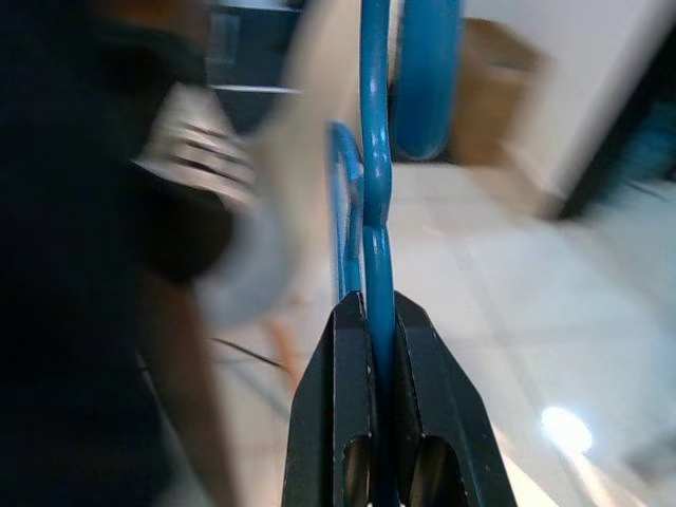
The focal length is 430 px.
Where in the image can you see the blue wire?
(375,202)

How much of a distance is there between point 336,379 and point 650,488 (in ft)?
3.397

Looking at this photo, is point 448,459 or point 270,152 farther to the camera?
point 270,152

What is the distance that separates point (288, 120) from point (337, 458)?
0.827 metres

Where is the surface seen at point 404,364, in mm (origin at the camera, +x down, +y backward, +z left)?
(21, -75, -12)

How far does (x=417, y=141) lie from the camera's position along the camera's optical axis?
0.321 ft

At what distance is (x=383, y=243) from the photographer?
0.286 ft

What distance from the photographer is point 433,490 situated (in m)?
0.066

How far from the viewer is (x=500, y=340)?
1000mm

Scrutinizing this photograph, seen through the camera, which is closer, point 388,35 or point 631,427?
point 388,35

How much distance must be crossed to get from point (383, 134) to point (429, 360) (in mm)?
44

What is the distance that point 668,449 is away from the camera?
84.8cm

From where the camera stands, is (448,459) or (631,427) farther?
(631,427)

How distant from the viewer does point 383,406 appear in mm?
78

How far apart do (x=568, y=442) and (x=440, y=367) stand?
0.975 metres

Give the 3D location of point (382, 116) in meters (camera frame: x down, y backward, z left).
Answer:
(-0.026, -0.085, -0.009)

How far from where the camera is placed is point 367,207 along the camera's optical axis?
0.284ft

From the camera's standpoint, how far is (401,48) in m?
0.081
